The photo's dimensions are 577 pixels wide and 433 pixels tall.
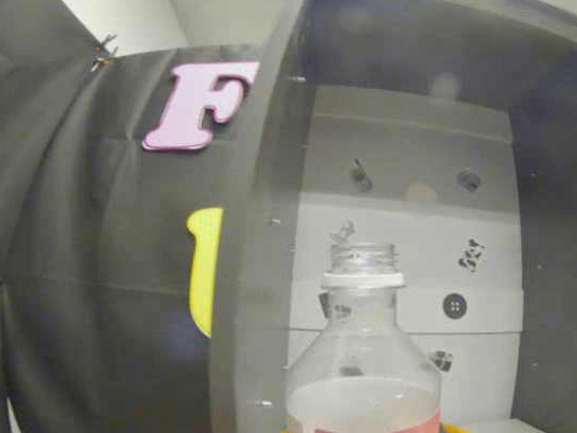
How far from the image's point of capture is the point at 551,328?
34.4 cm

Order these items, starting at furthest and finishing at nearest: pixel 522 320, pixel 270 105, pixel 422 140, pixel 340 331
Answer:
pixel 422 140
pixel 522 320
pixel 270 105
pixel 340 331

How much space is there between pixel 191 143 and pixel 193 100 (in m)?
0.173

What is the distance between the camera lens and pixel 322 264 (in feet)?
1.613

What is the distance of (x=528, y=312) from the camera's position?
41.2cm

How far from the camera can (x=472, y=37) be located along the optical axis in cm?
36.2

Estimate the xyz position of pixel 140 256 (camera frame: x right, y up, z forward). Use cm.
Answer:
(-34.5, -9.1, 73.6)

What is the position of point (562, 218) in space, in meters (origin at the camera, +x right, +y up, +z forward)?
(0.372, 0.009, 0.363)

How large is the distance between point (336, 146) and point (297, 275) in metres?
0.249

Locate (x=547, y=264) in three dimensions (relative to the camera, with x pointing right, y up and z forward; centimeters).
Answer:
(36.7, -7.0, 38.5)

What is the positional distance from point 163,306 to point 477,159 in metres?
0.709

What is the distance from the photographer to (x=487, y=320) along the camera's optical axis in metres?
0.432

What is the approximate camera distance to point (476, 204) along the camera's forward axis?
1.641 ft

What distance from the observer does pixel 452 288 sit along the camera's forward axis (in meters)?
0.457

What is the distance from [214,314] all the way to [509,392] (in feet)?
1.640

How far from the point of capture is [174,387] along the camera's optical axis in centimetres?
64.3

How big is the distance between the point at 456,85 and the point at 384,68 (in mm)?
134

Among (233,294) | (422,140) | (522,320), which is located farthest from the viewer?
(422,140)

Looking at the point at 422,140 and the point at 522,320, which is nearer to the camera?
the point at 522,320

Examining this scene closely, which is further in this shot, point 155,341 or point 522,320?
point 155,341

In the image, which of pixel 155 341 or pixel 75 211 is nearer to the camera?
pixel 155 341

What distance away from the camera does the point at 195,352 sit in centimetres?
66.2
